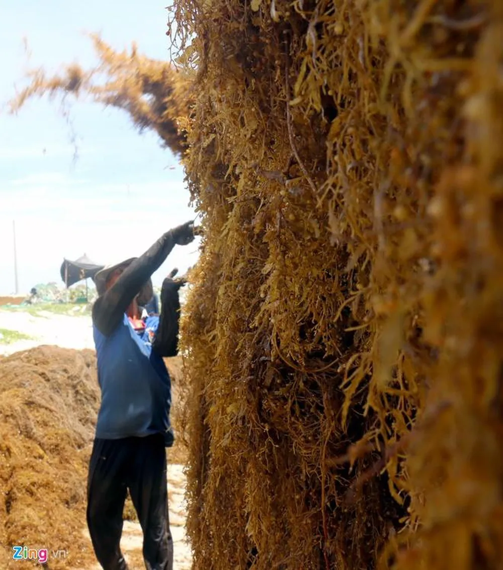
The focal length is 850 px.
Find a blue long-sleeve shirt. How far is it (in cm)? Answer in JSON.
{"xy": [135, 353], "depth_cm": 436.1}
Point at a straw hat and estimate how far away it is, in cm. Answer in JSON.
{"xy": [107, 272], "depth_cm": 458.5}
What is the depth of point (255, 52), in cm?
267.0
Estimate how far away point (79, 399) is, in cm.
649.3
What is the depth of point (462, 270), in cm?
196.8
